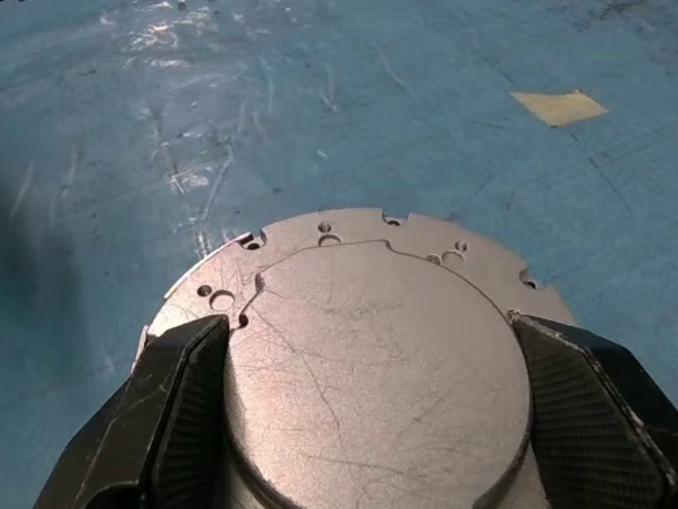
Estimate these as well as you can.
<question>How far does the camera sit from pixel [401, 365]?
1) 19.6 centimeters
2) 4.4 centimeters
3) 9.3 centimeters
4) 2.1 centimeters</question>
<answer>3</answer>
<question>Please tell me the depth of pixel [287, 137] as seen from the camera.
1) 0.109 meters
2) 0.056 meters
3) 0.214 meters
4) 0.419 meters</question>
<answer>3</answer>
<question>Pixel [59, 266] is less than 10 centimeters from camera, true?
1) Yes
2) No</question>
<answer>2</answer>
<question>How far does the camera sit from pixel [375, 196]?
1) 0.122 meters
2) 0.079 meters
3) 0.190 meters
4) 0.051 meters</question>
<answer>3</answer>
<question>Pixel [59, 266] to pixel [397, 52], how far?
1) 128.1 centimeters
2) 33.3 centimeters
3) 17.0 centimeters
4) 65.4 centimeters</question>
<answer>3</answer>
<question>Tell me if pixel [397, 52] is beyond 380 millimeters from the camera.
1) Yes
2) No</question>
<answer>2</answer>
